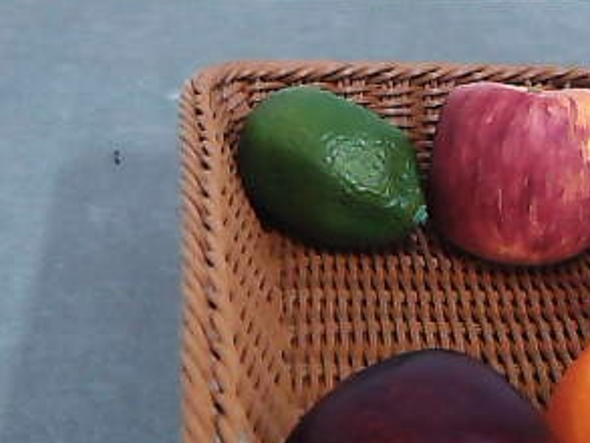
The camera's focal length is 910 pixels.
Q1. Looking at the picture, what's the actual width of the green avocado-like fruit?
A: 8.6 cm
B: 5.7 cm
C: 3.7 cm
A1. B

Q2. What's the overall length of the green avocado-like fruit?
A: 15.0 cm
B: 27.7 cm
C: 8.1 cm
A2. C

